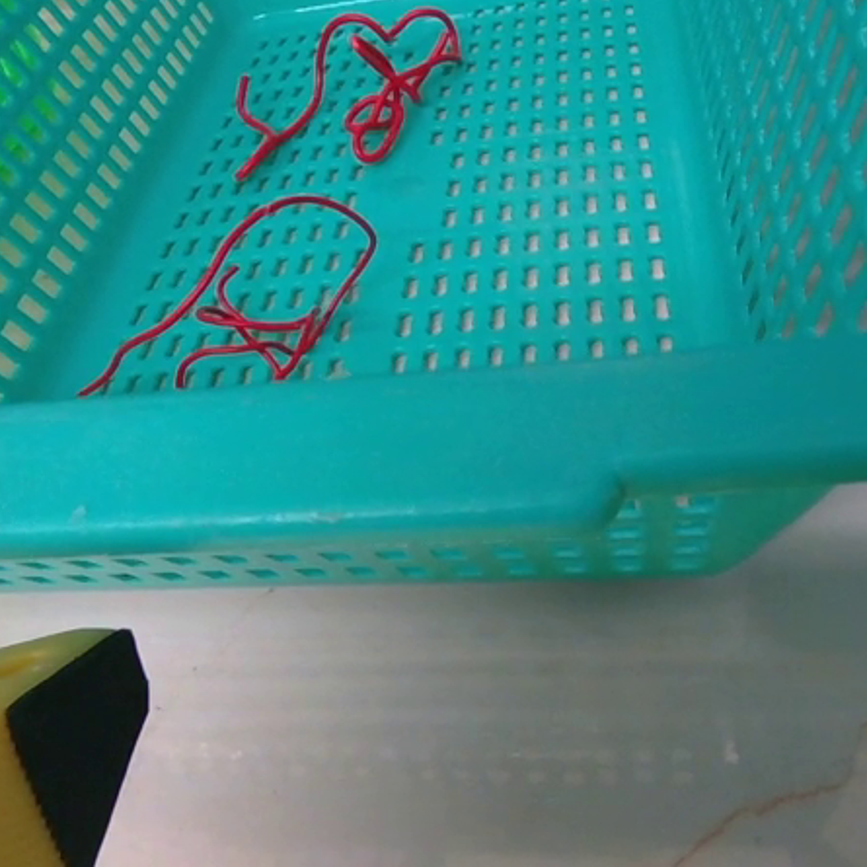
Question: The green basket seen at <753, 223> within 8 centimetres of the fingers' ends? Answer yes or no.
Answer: no

